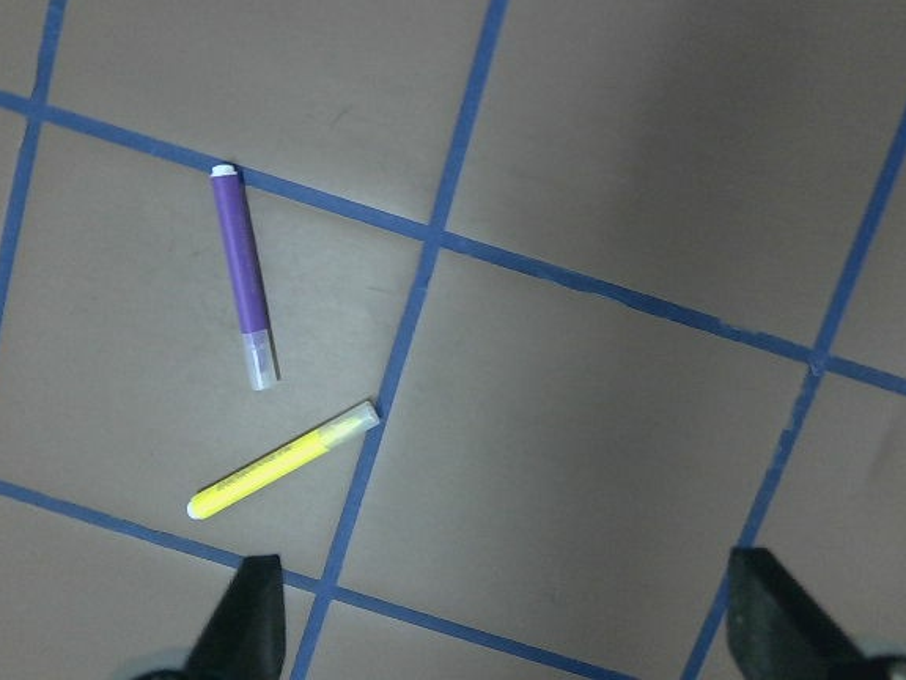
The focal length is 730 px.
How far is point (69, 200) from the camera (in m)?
0.435
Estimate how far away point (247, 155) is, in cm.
42.8
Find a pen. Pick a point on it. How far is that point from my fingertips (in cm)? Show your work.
Where the fingertips would meet: pixel (501, 566), depth ≈ 16.0 cm
Pen: pixel (228, 191), depth ≈ 42.1 cm
Forward = object depth − fingertip depth = 42.1 − 16.0 = 26.1 cm
Right of the fingertips ≈ -13.7 cm
Down from the fingertips ≈ -12.3 cm
Distance = √(forward² + right² + down²) = √(26.1² + (-13.7)² + (-12.3)²) = 31.9 cm
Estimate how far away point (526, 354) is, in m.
0.443
